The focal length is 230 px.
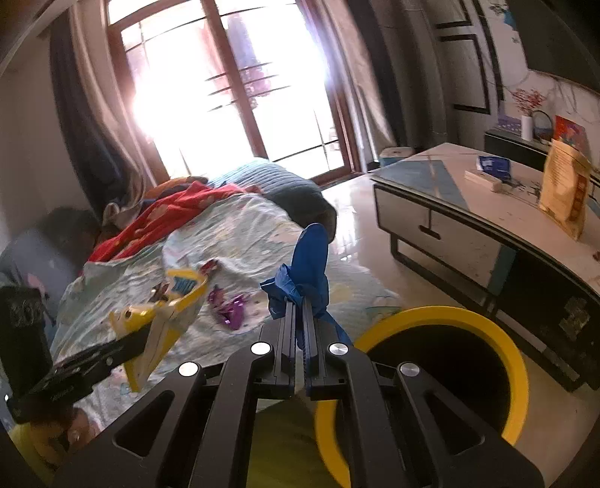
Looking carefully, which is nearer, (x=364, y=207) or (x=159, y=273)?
(x=159, y=273)

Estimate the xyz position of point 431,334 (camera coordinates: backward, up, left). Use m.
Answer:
(-0.275, -0.127, -0.192)

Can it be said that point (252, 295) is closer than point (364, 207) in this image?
Yes

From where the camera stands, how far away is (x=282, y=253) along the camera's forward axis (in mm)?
388

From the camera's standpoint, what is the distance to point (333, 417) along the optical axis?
21.4 cm

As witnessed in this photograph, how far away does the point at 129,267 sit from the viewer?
520 millimetres

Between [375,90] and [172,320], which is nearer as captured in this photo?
[172,320]

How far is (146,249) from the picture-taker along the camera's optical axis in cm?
56.3

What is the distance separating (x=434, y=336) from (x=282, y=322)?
0.942 feet

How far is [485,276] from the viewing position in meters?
0.581

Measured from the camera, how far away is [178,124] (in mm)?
1420

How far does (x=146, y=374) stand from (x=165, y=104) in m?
1.893

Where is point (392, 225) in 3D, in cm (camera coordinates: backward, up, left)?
(-96.6, 9.4, -41.9)

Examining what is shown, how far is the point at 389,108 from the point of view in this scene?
1607mm

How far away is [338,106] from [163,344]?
85.14 inches

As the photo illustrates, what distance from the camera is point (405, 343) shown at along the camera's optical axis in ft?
0.956

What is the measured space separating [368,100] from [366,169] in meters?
0.682

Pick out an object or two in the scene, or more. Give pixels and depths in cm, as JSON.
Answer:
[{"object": "low coffee table", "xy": [469, 211], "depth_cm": 55.0}, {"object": "crumpled blue wrapper", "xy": [307, 263], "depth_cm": 13.2}]
